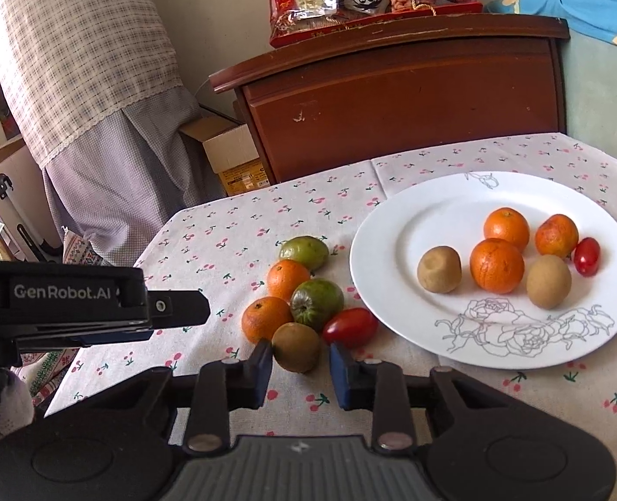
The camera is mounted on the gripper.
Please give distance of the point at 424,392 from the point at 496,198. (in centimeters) 21.4
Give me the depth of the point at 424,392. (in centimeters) 8.4
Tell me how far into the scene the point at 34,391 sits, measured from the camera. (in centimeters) 31.1
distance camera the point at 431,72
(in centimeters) 33.9
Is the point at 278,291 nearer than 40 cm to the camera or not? Yep.
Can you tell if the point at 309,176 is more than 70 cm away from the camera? Nope.
